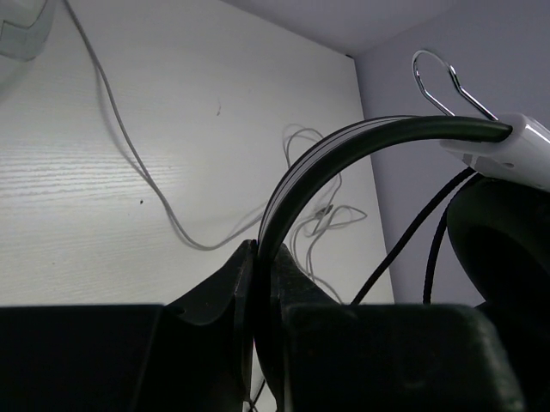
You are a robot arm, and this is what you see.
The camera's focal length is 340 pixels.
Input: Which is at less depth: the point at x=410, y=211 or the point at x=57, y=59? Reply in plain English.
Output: In the comparison between the point at x=410, y=211 and the point at x=57, y=59, the closer to the camera is the point at x=57, y=59.
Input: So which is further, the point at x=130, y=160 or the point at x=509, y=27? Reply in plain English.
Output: Between the point at x=130, y=160 and the point at x=509, y=27, the one lying at greater depth is the point at x=509, y=27.
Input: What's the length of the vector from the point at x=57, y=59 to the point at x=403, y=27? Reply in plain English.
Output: The Euclidean distance from the point at x=57, y=59 to the point at x=403, y=27 measures 68.8 cm.
